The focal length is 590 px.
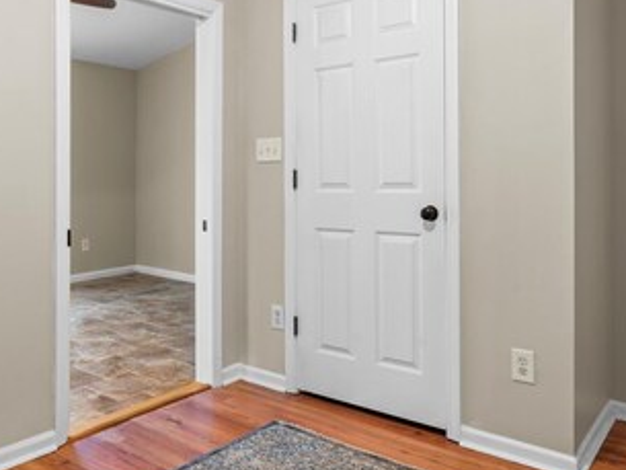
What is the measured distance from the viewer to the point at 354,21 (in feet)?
9.40

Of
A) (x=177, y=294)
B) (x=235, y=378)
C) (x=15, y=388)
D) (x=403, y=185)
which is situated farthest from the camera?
(x=177, y=294)

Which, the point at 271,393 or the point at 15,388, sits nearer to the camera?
the point at 15,388

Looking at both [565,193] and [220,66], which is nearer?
[565,193]

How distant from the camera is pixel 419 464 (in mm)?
2533

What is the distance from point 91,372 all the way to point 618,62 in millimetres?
3250

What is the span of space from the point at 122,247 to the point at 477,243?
5.29 m

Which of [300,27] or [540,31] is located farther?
[300,27]

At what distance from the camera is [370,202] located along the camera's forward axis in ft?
9.54

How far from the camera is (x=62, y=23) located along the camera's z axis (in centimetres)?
232

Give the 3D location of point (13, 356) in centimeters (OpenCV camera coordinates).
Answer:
(-121, 49, 228)

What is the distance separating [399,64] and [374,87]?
0.51 ft

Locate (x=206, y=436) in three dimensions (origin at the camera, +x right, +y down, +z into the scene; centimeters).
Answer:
(-49, 89, 268)

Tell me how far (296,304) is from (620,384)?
160 centimetres

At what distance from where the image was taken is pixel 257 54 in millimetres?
3207

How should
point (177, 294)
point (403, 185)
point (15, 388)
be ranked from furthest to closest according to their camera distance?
1. point (177, 294)
2. point (403, 185)
3. point (15, 388)

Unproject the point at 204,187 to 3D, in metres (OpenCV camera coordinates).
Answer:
(-0.61, -0.27, 3.20)

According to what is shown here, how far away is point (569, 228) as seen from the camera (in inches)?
96.7

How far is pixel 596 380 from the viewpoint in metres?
2.86

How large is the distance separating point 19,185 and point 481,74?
1.99 meters

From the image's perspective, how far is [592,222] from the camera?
2.72 meters

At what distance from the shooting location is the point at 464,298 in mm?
2714

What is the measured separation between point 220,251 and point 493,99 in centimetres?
158
